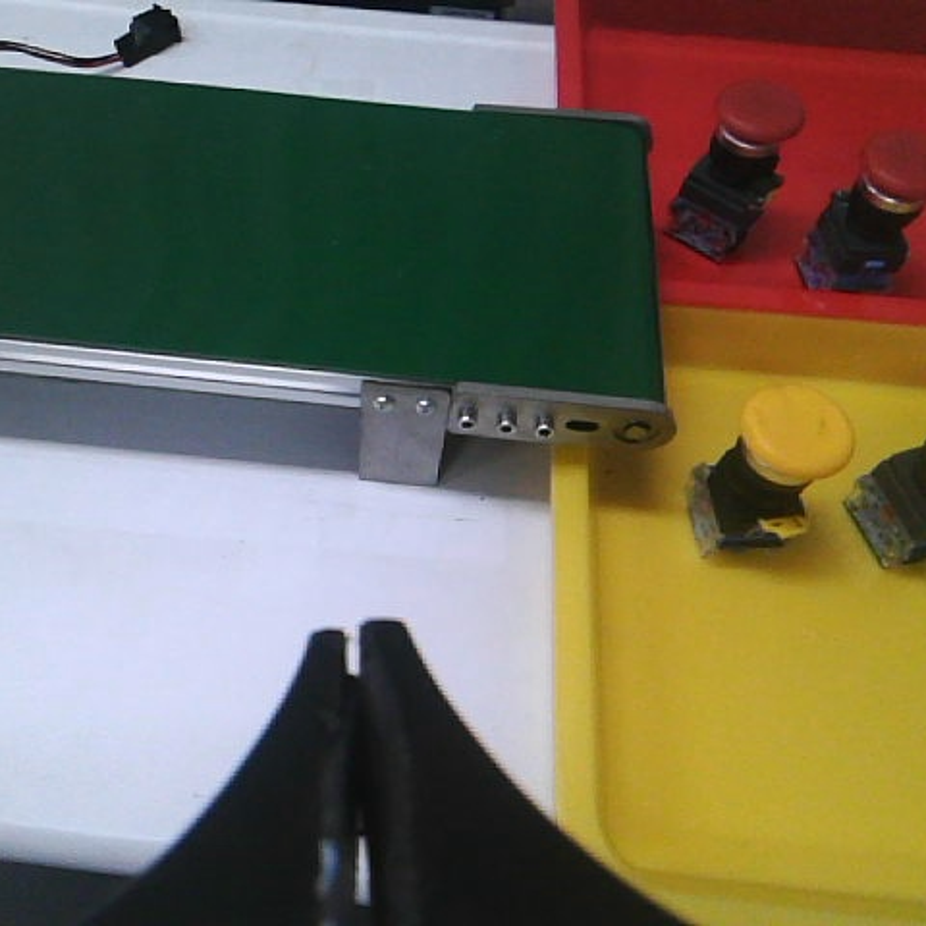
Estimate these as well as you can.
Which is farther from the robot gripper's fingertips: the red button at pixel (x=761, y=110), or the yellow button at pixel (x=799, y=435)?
red button
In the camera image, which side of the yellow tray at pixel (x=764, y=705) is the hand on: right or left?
left
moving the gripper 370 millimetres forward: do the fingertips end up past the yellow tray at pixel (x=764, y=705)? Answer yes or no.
yes
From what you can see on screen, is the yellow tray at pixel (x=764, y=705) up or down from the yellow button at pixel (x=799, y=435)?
down
